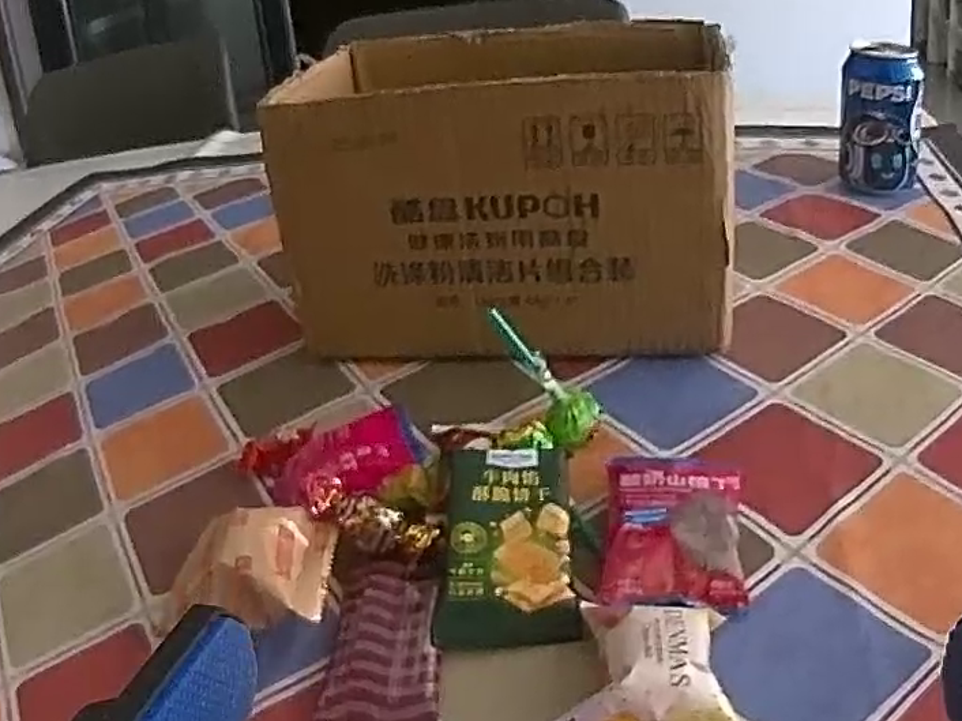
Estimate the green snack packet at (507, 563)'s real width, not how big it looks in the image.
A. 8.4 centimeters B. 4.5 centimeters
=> B
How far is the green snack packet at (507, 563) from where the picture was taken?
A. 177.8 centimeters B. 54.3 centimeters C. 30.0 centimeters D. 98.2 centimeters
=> C
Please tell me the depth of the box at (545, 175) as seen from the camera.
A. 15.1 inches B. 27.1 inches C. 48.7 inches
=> A
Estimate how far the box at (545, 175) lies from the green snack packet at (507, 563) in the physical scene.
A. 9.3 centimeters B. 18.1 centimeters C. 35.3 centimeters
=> B
